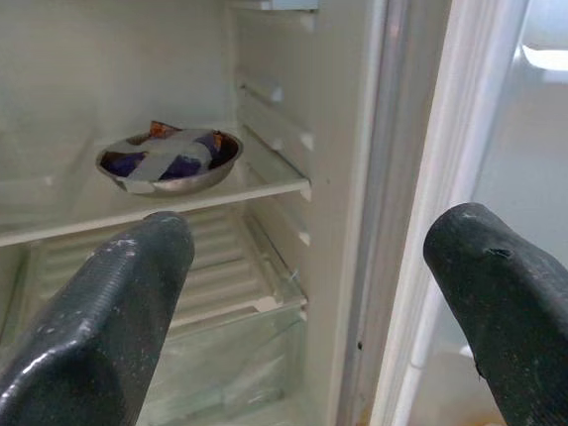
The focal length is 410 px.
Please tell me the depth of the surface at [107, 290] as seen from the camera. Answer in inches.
approximately 2.5 inches
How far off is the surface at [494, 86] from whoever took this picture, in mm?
approximately 194 millimetres
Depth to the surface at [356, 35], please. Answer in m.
approximately 0.309 metres
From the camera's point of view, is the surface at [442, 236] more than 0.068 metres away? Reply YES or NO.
YES
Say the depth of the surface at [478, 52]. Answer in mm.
approximately 197 millimetres
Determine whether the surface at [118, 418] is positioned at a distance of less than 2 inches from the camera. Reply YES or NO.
NO
